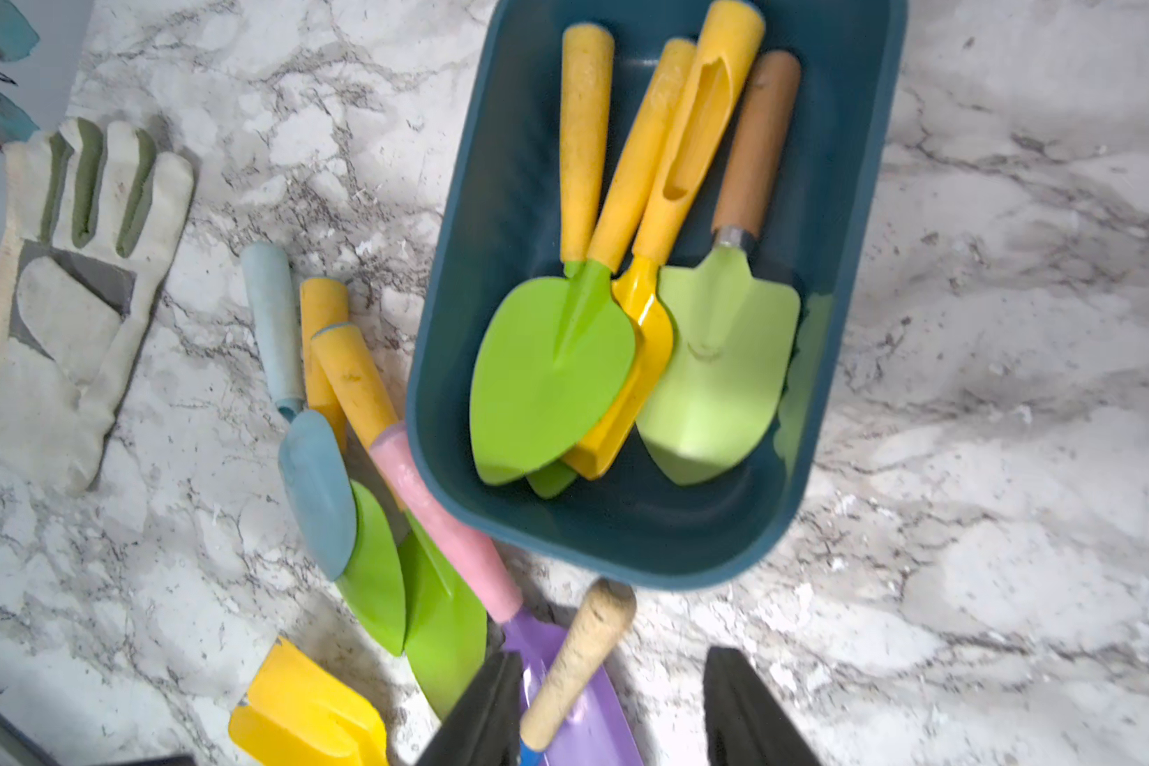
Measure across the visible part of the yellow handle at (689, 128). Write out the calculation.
Real size ≈ 2.2 cm
Endpoints: (672, 122), (720, 139)
Size in pixels = sqrt((720 - 672)^2 + (139 - 122)^2) = 51 px
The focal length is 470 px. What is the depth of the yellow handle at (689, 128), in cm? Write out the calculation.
Distance = focal length * real size / size in pixels = 470 * 2.2 / 51 = 20.3 cm
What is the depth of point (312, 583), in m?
0.291
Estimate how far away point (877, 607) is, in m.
0.207
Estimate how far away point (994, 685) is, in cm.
19.4
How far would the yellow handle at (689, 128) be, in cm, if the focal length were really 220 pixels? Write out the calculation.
Distance = focal length * real size / size in pixels = 220 * 2.2 / 51 = 9.5 cm
